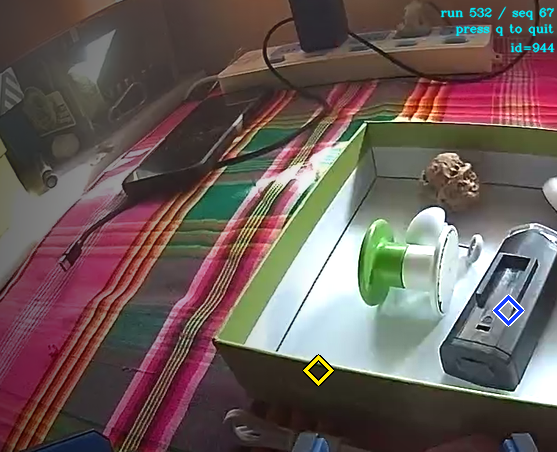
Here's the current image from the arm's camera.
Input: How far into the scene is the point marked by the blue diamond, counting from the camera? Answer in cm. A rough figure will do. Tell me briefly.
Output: I'd estimate 14 centimeters.
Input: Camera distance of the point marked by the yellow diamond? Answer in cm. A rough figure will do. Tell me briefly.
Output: Depth: 13 centimeters.
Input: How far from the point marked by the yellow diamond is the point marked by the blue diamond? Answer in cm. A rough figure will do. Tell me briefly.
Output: About 6 centimeters apart.
